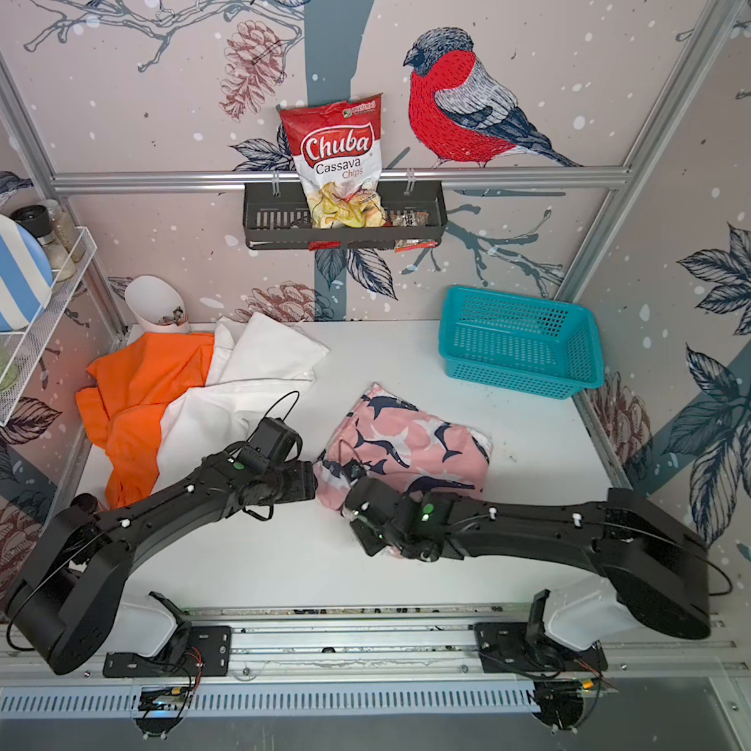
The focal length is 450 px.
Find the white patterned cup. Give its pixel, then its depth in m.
(157, 307), 1.123 m
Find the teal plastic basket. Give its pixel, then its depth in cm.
(540, 345), 117.9 cm
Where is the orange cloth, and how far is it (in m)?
(130, 390), 1.075 m
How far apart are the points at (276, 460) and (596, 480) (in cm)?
71.4
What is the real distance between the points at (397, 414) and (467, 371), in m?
0.195
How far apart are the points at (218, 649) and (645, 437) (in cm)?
92.7
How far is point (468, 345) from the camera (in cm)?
119.4
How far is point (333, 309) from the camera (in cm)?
126.5
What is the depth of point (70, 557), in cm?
43.4
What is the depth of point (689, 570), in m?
0.451
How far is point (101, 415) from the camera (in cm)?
104.4
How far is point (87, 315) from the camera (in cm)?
114.1
